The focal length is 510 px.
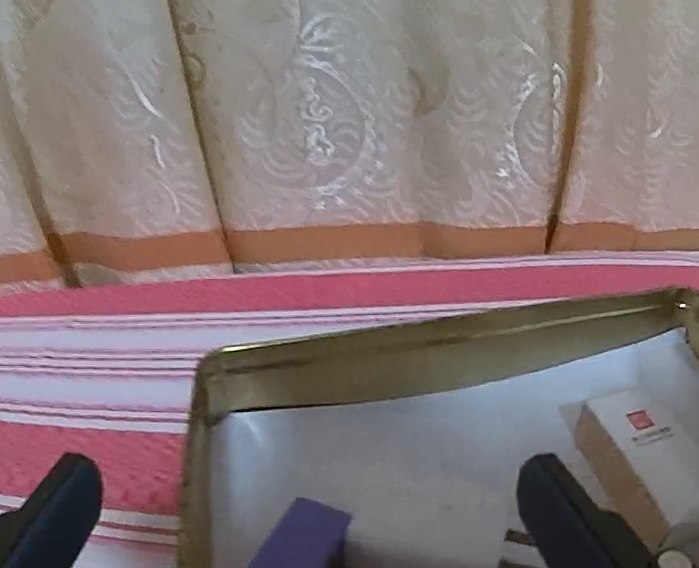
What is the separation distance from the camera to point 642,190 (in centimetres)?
39.7

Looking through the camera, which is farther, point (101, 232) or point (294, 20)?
point (101, 232)

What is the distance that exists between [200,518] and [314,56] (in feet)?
0.965

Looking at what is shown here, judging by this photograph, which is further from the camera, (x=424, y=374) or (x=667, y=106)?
(x=667, y=106)

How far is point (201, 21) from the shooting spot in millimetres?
311

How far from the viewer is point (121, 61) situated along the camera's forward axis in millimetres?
299

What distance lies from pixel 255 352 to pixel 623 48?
13.77 inches

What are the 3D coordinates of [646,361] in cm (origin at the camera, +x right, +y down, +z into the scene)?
(17.7, 4.3, 25.9)

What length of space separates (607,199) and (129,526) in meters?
0.424

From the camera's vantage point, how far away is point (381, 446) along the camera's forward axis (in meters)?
0.219

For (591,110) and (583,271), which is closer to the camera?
(591,110)

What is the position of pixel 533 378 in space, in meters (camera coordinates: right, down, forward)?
(0.100, 0.050, 0.255)

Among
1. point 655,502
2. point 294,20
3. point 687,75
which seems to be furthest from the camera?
point 687,75

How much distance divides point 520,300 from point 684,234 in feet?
0.783

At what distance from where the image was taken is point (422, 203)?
397mm

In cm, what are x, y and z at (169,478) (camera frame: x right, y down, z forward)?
(-8.3, 9.0, 21.0)

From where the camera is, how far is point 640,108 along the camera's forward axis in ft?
1.149

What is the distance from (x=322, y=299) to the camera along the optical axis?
1.174 feet

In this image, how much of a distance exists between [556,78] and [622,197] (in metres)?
0.127

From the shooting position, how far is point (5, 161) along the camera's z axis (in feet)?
1.059

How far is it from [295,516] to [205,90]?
30.3 cm

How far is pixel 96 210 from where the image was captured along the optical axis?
36.7 centimetres

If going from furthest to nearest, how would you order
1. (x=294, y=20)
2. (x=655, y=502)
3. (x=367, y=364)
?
1. (x=294, y=20)
2. (x=367, y=364)
3. (x=655, y=502)
